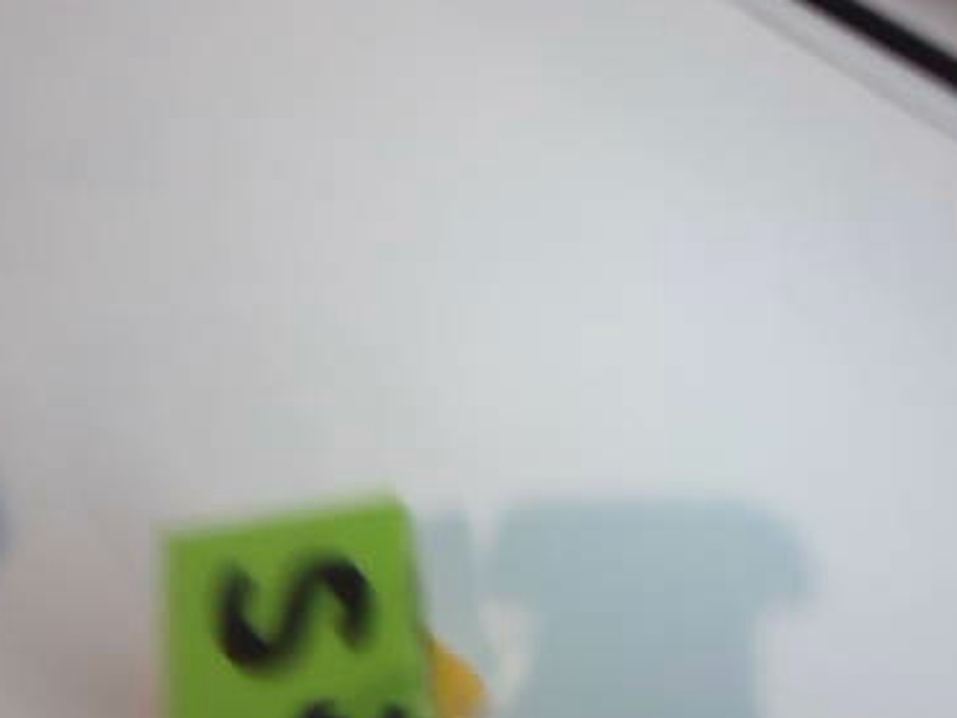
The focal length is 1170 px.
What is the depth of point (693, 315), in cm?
36.7
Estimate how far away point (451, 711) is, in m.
0.29
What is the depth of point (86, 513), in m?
0.35
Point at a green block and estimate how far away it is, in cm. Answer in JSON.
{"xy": [294, 613], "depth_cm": 23.5}
